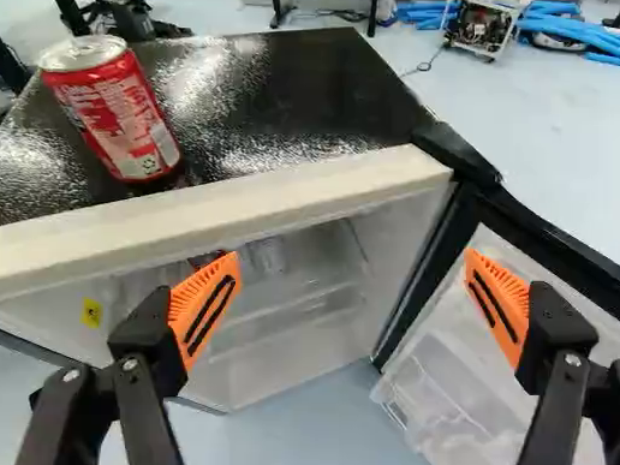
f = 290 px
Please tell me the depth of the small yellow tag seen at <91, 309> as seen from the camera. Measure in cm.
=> 31.7 cm
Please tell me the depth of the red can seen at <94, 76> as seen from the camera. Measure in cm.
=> 18.3 cm
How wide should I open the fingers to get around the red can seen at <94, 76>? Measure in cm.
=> 5.7 cm
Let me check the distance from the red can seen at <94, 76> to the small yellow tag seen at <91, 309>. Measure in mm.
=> 275 mm
